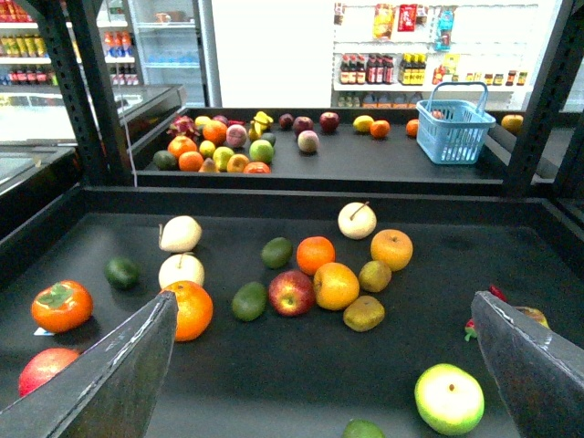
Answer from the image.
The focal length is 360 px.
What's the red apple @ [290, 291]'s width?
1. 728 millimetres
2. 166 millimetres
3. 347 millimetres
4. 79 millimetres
4. 79 millimetres
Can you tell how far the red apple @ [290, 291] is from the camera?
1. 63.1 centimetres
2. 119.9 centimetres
1. 63.1 centimetres
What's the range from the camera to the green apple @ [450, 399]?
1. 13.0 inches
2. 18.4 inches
2. 18.4 inches
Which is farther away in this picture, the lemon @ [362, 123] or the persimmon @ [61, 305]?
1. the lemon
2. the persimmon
1. the lemon
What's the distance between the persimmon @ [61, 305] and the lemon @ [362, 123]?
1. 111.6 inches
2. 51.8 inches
2. 51.8 inches
